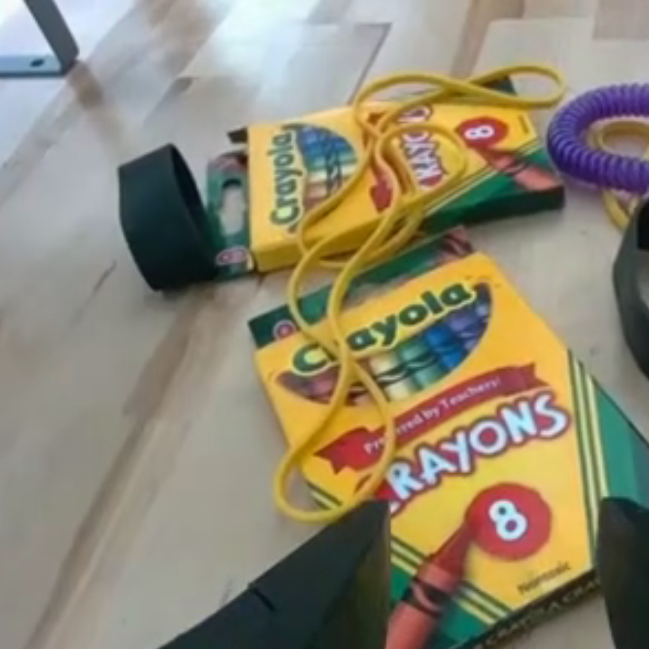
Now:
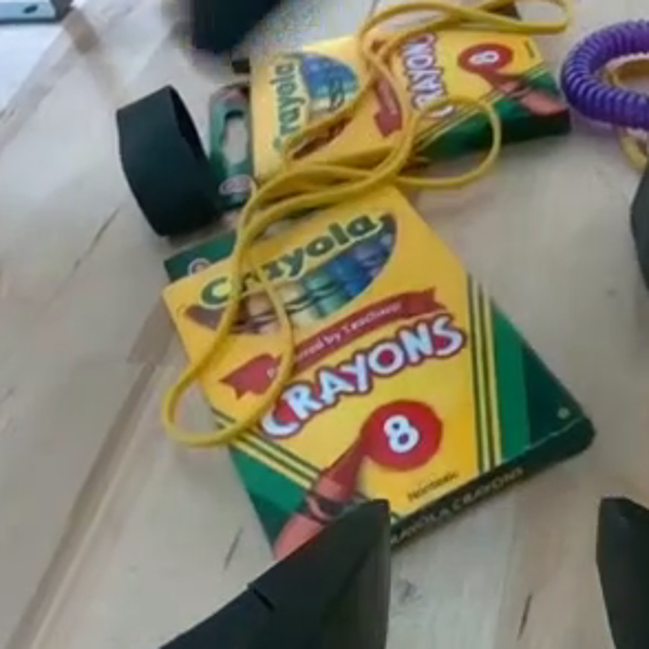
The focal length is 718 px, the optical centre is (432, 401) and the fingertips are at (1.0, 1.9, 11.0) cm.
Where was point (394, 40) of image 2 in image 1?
[391, 113]
